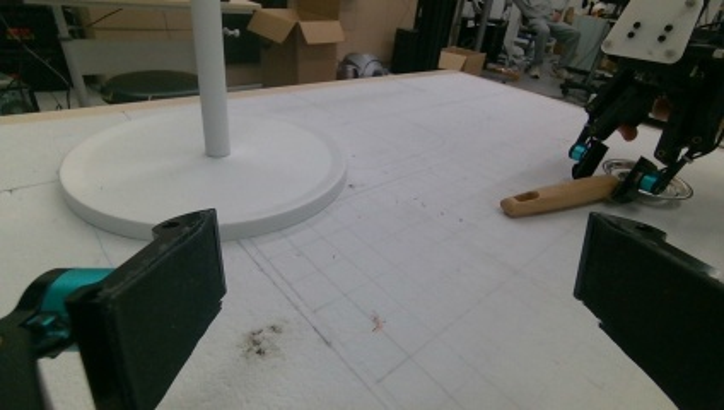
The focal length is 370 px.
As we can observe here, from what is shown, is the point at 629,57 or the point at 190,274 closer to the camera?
the point at 190,274

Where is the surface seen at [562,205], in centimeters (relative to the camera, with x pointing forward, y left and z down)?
(30.2, -16.4, 0.1)

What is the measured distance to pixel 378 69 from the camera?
102.47 inches

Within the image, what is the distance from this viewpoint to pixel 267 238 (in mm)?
234

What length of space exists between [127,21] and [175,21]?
24.1 cm

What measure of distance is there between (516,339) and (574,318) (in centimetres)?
4.3

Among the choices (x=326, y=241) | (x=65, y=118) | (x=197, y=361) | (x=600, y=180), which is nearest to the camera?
(x=197, y=361)

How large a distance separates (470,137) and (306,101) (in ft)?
0.692

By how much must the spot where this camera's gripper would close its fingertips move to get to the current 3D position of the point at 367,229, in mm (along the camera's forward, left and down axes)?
(141, 6, 9)

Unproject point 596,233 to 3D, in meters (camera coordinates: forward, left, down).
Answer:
(0.091, -0.058, 0.007)

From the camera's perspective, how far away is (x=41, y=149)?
0.980 ft

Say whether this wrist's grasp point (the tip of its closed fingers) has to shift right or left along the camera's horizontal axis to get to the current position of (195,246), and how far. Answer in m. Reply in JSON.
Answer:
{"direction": "left", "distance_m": 0.046}

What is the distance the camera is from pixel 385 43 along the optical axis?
3.199m

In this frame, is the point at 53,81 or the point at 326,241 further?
the point at 53,81

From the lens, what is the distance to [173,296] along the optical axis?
2.82 inches

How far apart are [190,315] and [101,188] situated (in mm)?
213

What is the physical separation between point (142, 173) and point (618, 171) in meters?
0.424

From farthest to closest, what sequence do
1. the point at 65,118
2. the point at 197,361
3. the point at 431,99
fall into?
the point at 431,99
the point at 65,118
the point at 197,361

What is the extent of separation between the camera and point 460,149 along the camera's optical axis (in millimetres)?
397

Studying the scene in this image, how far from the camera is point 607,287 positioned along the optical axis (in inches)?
3.44

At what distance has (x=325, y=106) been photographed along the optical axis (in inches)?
18.48

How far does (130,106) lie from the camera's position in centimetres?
40.3

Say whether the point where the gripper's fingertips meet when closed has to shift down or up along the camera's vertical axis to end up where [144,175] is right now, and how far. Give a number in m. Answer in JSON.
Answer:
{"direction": "up", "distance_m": 0.029}

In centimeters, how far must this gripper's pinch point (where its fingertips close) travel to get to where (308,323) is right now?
9.2

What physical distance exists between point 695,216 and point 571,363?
0.256 meters

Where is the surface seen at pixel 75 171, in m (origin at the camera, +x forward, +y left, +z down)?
(0.254, 0.198, -0.023)

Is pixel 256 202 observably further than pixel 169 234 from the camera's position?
Yes
